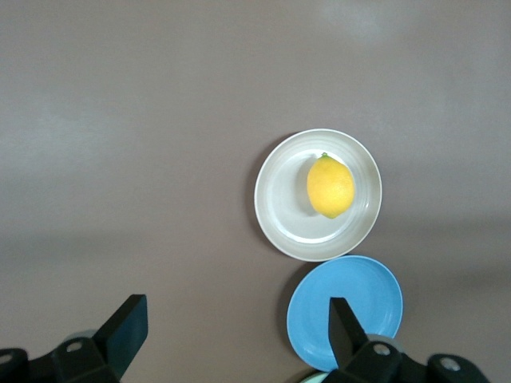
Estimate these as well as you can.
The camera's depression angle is 78°.
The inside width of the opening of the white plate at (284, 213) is 18.8 centimetres.
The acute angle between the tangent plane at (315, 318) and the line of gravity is 86°.
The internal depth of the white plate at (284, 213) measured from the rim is 1.6 centimetres.
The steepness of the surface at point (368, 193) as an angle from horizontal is 28°.
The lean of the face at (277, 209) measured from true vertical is 82°.
